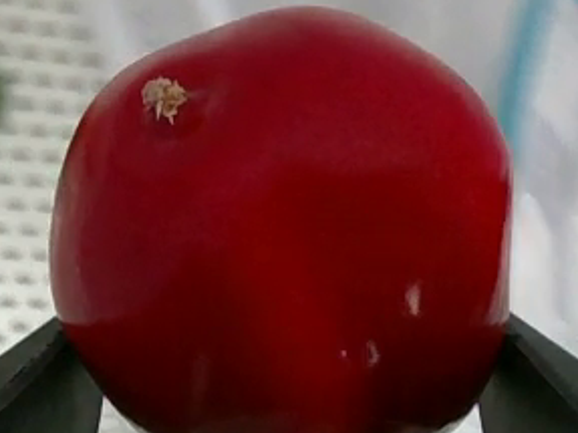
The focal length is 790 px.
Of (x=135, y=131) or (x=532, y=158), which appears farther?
(x=532, y=158)

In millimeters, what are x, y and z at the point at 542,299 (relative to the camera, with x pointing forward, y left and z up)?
(420, -137, -45)

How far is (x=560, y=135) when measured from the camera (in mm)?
411

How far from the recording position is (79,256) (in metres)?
0.11

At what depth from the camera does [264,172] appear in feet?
0.32

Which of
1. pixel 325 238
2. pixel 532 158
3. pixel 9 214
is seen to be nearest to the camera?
pixel 325 238

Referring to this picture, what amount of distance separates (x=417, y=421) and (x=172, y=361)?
3.4cm

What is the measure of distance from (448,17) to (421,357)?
311 millimetres

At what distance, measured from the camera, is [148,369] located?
0.10 m

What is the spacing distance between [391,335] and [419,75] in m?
0.04

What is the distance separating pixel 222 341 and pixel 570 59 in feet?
1.18

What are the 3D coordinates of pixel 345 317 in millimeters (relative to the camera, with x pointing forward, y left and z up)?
(98, -7, -12)

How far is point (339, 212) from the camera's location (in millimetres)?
97

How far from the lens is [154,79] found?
104mm

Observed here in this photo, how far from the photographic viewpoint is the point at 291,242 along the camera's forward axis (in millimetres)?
96

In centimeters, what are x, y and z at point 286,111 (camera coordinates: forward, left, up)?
(9.9, 0.0, 1.3)

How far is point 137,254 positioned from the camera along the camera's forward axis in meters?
0.10

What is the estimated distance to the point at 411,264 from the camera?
0.325 feet

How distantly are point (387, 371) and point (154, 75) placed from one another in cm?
4.9

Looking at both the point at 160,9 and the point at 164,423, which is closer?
the point at 164,423

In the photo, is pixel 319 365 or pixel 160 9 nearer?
pixel 319 365

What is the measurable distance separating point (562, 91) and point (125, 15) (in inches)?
8.88

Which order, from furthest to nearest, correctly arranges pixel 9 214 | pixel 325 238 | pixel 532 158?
pixel 532 158 → pixel 9 214 → pixel 325 238
